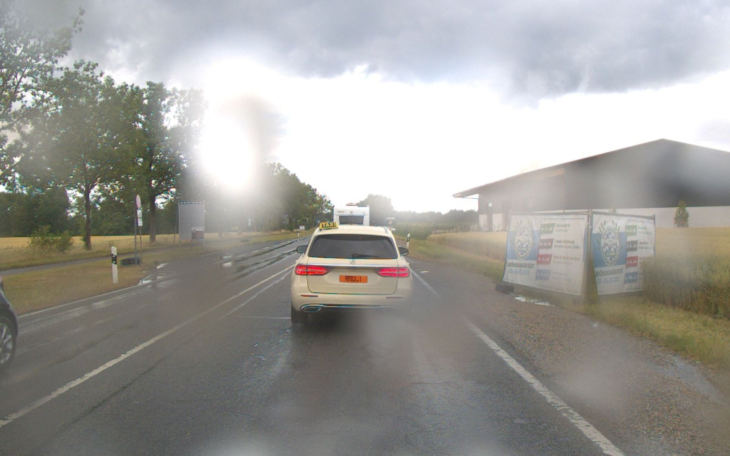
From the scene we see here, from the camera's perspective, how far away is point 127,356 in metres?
7.61

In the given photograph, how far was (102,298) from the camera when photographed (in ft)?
48.6

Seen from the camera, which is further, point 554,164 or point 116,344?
point 554,164

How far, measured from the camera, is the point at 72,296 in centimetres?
1562

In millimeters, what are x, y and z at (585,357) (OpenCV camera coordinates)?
(2679, 1503, 7981)

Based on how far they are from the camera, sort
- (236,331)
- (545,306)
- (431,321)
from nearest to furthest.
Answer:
(236,331) < (431,321) < (545,306)

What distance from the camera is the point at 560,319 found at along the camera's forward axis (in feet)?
38.5

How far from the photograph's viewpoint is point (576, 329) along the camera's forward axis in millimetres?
10634

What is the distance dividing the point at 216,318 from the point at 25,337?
3559 mm

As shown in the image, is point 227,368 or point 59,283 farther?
point 59,283

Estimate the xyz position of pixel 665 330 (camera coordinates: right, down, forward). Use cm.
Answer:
(442, 144, 964)

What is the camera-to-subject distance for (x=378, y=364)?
881cm

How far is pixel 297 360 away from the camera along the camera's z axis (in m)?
7.53

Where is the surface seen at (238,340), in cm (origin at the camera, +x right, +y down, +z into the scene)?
(-165, 141, 863)

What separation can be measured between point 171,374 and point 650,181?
78326mm

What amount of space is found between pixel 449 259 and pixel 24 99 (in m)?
20.6

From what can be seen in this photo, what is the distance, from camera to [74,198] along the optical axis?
4594cm

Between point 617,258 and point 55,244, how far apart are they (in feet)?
110

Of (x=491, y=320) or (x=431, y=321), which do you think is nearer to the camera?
(x=431, y=321)

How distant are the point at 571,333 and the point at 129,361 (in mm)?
6417

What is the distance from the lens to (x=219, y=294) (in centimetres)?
1445

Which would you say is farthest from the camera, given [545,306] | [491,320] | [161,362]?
[545,306]

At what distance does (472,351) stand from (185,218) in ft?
132
